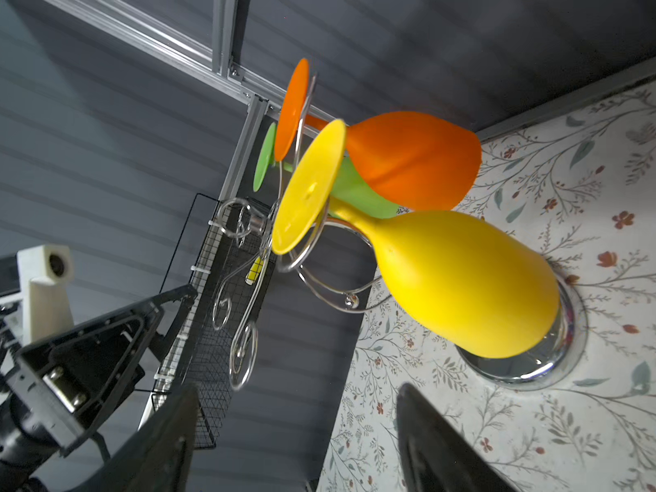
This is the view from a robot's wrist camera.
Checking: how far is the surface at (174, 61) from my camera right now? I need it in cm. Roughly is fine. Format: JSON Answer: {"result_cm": 51}
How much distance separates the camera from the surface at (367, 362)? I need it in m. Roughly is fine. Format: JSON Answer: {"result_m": 0.59}
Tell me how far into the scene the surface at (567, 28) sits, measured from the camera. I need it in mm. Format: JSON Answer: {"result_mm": 345}
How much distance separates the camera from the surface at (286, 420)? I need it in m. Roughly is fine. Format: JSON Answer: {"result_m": 0.62}
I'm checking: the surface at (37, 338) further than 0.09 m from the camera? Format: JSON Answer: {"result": true}
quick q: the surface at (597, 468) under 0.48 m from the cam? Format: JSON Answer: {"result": true}
